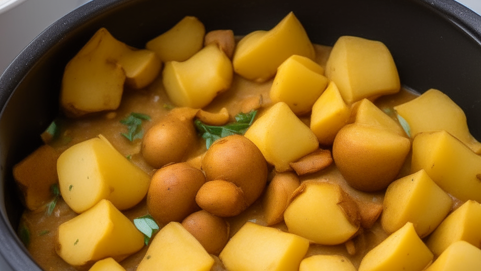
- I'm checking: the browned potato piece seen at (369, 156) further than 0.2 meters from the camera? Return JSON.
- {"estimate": true}
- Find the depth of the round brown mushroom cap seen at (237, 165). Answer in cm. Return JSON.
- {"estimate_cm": 42.9}
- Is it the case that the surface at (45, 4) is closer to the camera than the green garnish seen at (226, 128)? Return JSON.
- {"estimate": false}
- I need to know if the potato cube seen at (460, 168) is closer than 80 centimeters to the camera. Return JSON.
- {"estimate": true}
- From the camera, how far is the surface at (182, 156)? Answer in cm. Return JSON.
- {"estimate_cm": 46.0}
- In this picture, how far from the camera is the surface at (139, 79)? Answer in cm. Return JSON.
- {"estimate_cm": 48.9}
